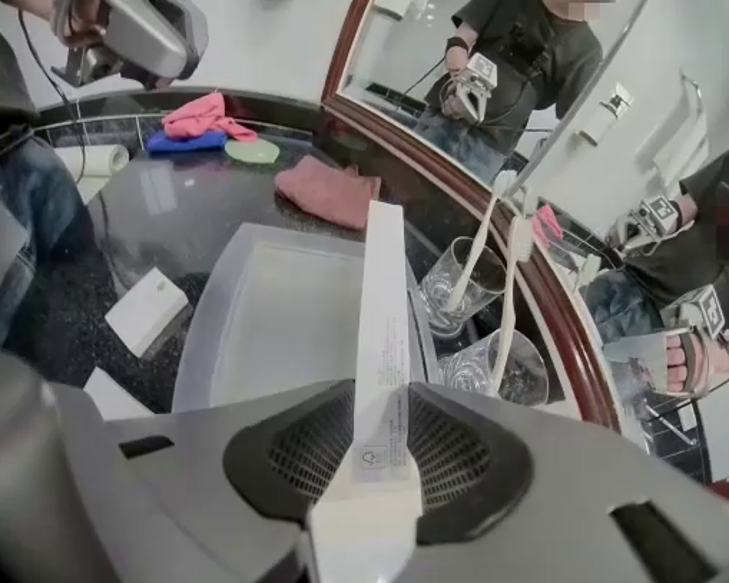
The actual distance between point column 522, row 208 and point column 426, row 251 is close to 15.8 centimetres.
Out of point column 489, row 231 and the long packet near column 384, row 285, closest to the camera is the long packet near column 384, row 285.
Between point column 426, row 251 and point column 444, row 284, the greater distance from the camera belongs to point column 426, row 251.
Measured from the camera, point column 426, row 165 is 27.5 centimetres away.
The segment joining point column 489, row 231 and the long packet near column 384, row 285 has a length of 18.3 centimetres.
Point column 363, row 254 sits 23.3 centimetres from the camera.
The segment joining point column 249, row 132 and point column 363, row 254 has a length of 38.9 centimetres.
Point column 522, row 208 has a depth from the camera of 22.0 centimetres.
